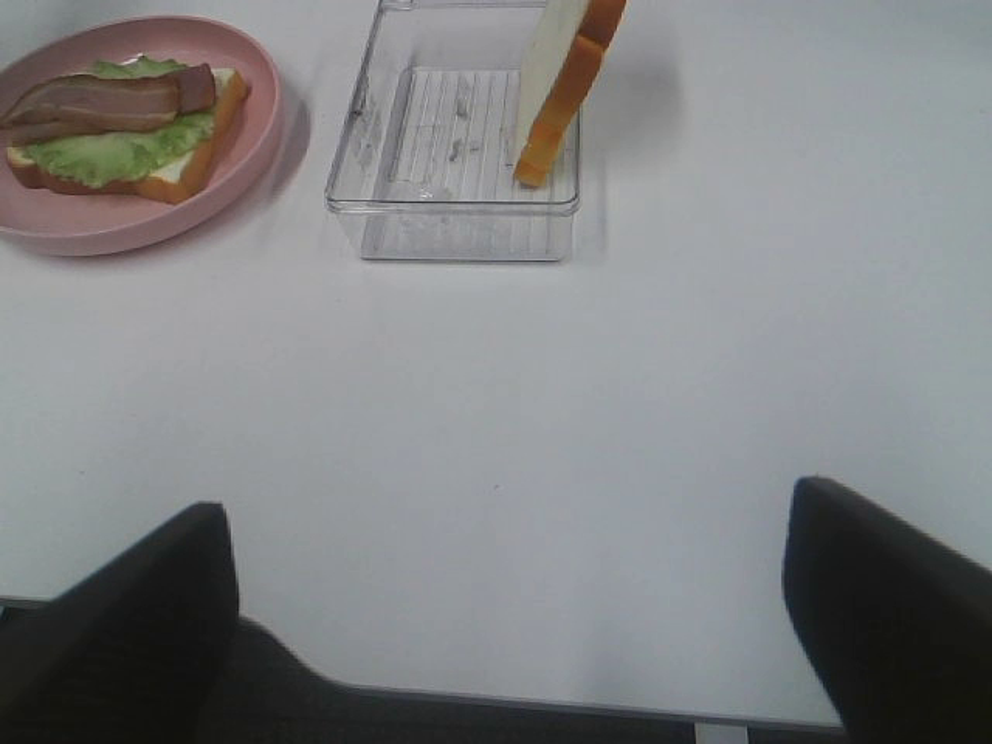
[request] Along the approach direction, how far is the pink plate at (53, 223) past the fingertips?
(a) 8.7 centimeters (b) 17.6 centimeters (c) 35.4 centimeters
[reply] c
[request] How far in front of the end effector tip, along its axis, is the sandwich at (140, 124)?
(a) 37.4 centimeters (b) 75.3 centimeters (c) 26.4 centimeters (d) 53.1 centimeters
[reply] a
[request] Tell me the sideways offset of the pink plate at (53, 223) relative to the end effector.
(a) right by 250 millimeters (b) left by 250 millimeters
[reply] b
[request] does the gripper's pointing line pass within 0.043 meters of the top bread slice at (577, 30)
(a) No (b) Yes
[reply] a
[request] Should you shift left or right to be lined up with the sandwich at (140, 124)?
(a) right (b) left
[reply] b
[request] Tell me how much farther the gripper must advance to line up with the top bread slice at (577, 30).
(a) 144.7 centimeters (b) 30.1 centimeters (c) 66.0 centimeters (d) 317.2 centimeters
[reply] b
